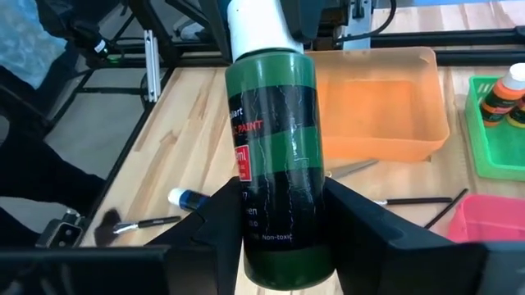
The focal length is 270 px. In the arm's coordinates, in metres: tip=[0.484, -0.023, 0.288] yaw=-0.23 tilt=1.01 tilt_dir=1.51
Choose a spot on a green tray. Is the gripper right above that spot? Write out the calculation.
Green tray: at (502, 152)
Where the gripper would land: (286, 190)
Error right in the picture ≈ 0.268 m
Error up in the picture ≈ 0.166 m
Picture right, in the arm's axes = (cos(yaw), sin(yaw)) = (cos(-0.23), sin(-0.23)) = (0.974, -0.228)
Picture up, in the arm's axes = (-sin(yaw), cos(yaw)) = (0.228, 0.974)
Move = error right * picture right + error up * picture up = 0.268 * (0.974, -0.228) + 0.166 * (0.228, 0.974) = (0.299, 0.101) m
New position = tip + move = (0.484, -0.023) + (0.299, 0.101) = (0.783, 0.078) m
Length of the move = sqrt(0.299^2 + 0.101^2) = 0.316 m
Lined up (within 0.02 m)? 0.316 >= 0.02, so no
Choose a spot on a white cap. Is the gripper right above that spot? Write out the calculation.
White cap: at (261, 29)
Where the gripper would land: (286, 190)
Error right in the picture ≈ 0.002 m
Error up in the picture ≈ 0.036 m
Picture right, in the arm's axes = (cos(yaw), sin(yaw)) = (cos(-0.23), sin(-0.23)) = (0.974, -0.228)
Picture up, in the arm's axes = (-sin(yaw), cos(yaw)) = (0.228, 0.974)
Move = error right * picture right + error up * picture up = 0.002 * (0.974, -0.228) + 0.036 * (0.228, 0.974) = (0.010, 0.035) m
New position = tip + move = (0.484, -0.023) + (0.010, 0.035) = (0.494, 0.012) m
Length of the move = sqrt(0.010^2 + 0.035^2) = 0.036 m
Lined up (within 0.02 m)? 0.036 >= 0.02, so no
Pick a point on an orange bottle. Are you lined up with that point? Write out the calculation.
Orange bottle: at (498, 94)
Where the gripper would land: (286, 190)
Error right in the picture ≈ 0.261 m
Error up in the picture ≈ 0.217 m
Picture right, in the arm's axes = (cos(yaw), sin(yaw)) = (cos(-0.23), sin(-0.23)) = (0.974, -0.228)
Picture up, in the arm's axes = (-sin(yaw), cos(yaw)) = (0.228, 0.974)
Move = error right * picture right + error up * picture up = 0.261 * (0.974, -0.228) + 0.217 * (0.228, 0.974) = (0.304, 0.152) m
New position = tip + move = (0.484, -0.023) + (0.304, 0.152) = (0.788, 0.129) m
Length of the move = sqrt(0.304^2 + 0.152^2) = 0.340 m
Lined up (within 0.02 m)? 0.340 >= 0.02, so no
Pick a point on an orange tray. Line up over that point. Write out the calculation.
Orange tray: at (385, 91)
Where the gripper would land: (286, 190)
Error right in the picture ≈ 0.148 m
Error up in the picture ≈ 0.314 m
Picture right, in the arm's axes = (cos(yaw), sin(yaw)) = (cos(-0.23), sin(-0.23)) = (0.974, -0.228)
Picture up, in the arm's axes = (-sin(yaw), cos(yaw)) = (0.228, 0.974)
Move = error right * picture right + error up * picture up = 0.148 * (0.974, -0.228) + 0.314 * (0.228, 0.974) = (0.216, 0.272) m
New position = tip + move = (0.484, -0.023) + (0.216, 0.272) = (0.700, 0.249) m
Length of the move = sqrt(0.216^2 + 0.272^2) = 0.347 m
Already lined up (within 0.02 m)? 0.347 >= 0.02, so no
